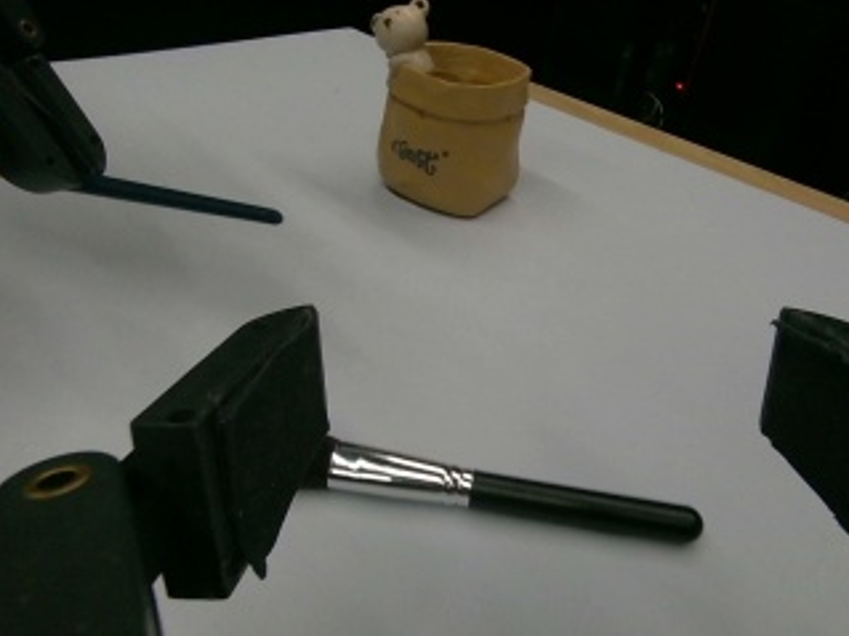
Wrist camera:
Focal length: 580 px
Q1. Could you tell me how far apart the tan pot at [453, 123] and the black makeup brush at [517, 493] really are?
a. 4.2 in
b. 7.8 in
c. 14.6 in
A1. b. 7.8 in

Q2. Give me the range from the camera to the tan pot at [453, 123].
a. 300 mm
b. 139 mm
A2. a. 300 mm

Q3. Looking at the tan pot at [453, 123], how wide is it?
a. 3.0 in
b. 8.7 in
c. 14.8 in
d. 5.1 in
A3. a. 3.0 in

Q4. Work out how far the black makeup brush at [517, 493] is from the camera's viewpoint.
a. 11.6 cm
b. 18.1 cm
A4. b. 18.1 cm

